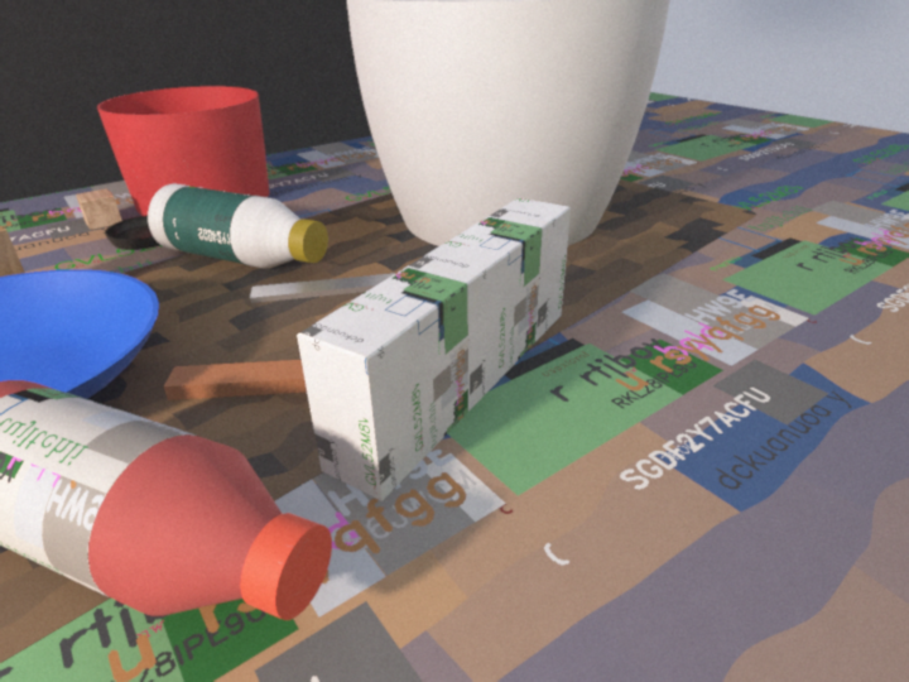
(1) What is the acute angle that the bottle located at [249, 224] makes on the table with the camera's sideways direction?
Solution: 25 degrees
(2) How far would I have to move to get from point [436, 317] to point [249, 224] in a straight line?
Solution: 23 cm
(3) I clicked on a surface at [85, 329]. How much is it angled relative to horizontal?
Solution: 27 degrees
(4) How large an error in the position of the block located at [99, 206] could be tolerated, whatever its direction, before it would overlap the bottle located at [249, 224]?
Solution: 9 cm
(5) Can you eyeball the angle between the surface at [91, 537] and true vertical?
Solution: 34 degrees
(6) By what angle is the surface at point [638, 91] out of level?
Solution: 82 degrees
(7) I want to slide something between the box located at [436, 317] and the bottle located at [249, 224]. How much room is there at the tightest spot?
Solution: 14 cm
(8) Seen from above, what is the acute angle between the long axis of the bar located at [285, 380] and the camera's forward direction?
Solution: 86 degrees
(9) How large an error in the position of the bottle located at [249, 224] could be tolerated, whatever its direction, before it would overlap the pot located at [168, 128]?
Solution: 4 cm
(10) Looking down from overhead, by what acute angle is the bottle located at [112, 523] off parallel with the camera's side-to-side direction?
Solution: 23 degrees
